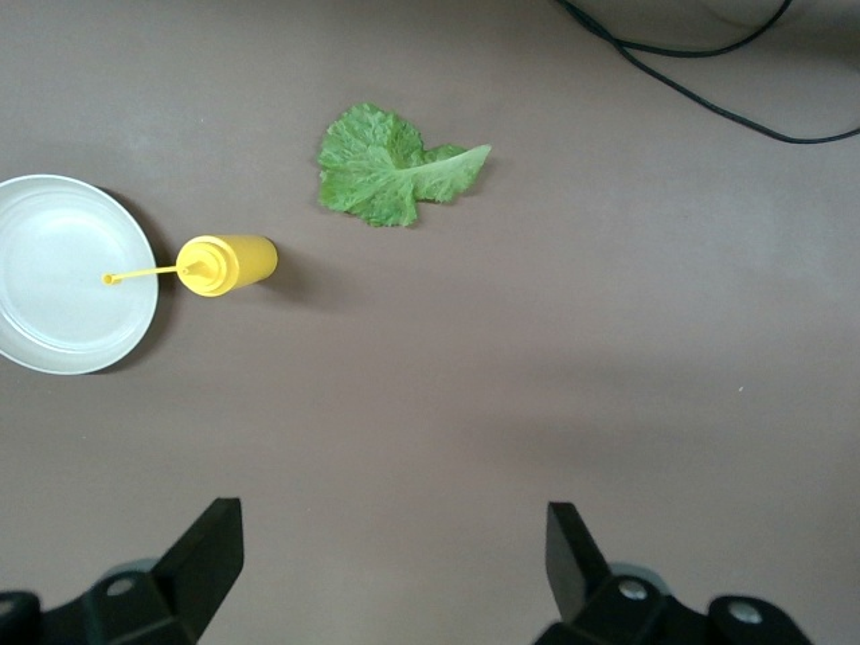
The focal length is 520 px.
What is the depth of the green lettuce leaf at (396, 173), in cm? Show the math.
True span ≈ 14.3 cm
Opposite edges: (321, 147), (456, 194)
Span in the image = √((456 − 321)² + (194 − 147)²) = 143 px
Depth = focal length × true span / span in the image = 520 × 14.3 / 143 = 52.0 cm
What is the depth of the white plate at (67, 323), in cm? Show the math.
True span ≈ 19.3 cm
Opposite edges: (79, 182), (79, 372)
Span in the image = 372 − 182 = 190 px
Depth = focal length × true span / span in the image = 520 × 19.3 / 190 = 52.8 cm
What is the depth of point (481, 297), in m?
0.560
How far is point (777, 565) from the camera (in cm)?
62.8
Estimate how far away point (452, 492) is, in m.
0.596
